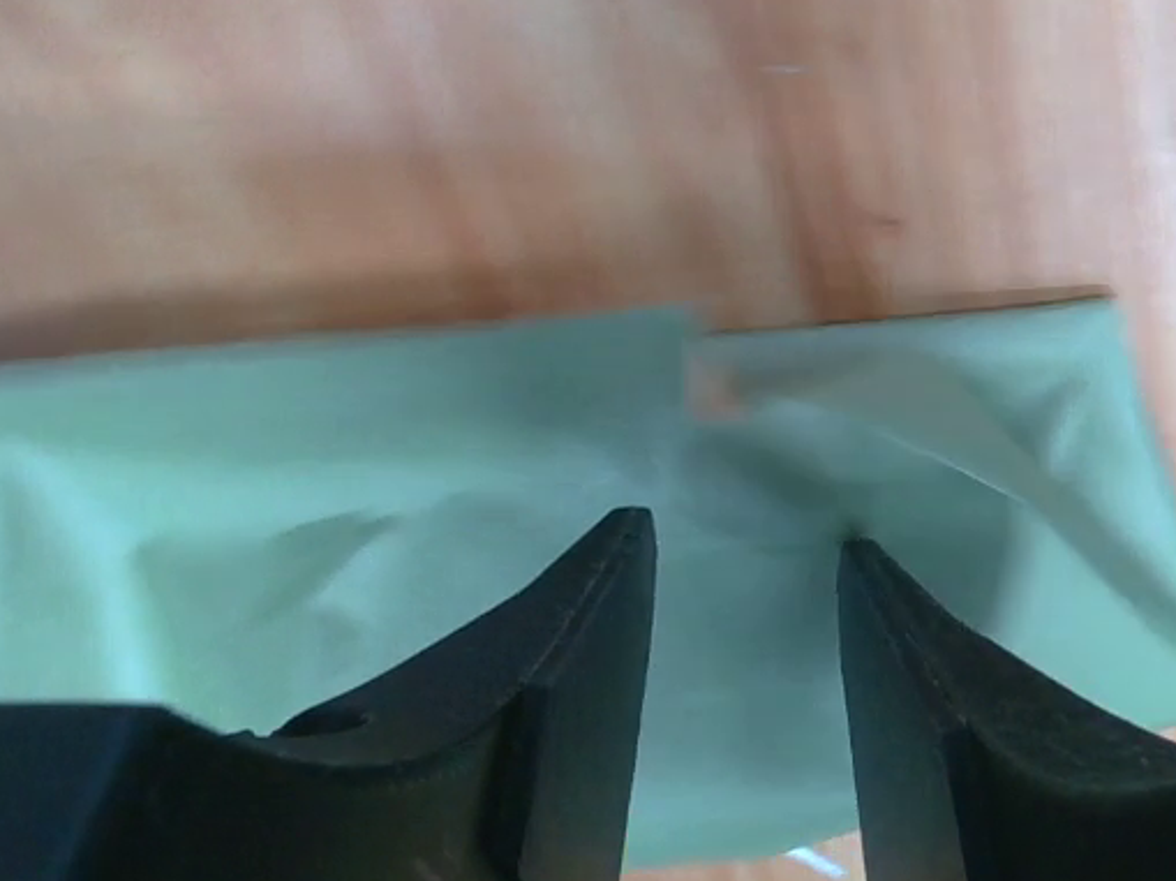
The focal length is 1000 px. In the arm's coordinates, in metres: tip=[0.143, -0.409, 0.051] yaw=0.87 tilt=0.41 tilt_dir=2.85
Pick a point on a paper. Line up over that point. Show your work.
Paper: pixel (192, 528)
Spot straight below the gripper: (764, 451)
Error right in the picture ≈ -0.111 m
Error up in the picture ≈ -0.025 m
Picture right, in the arm's axes = (cos(yaw), sin(yaw)) = (cos(0.87), sin(0.87)) = (0.645, 0.764)
Picture up, in the arm's axes = (-sin(yaw), cos(yaw)) = (-0.764, 0.645)
Move = error right × picture right + error up × picture up = -0.111 × (0.645, 0.764) + (-0.025) × (-0.764, 0.645) = (-0.052, -0.101) m
Goal = tip + move = (0.143, -0.409) + (-0.052, -0.101) = (0.091, -0.510) m
Distance to move = √((-0.052)² + (-0.101)²) = 0.114 m
Lined up to begin with (within 0.02 m)? 0.114 ≥ 0.02, so no
